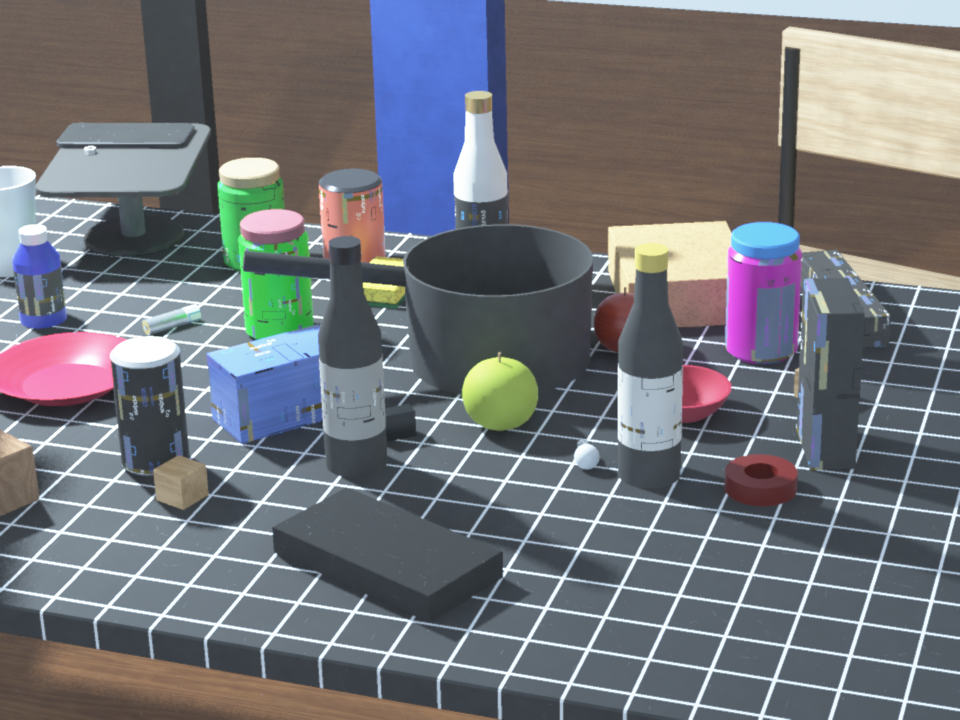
Estimate depth: the point at (x=10, y=535).
Answer:
1.91 meters from the camera.
Which is more close to camera, the battery at (x=171, y=319) or the point at (x=361, y=701)?
Answer:
It looks like the battery at (x=171, y=319) is nearer.
What's the distance to the jar at (x=763, y=293) from the camera position?
Answer:
The camera is 2.17 meters from the jar at (x=763, y=293).
Estimate the distance between the camera and the box at (x=830, y=373).
Answer:
The camera is 1.95 meters from the box at (x=830, y=373).
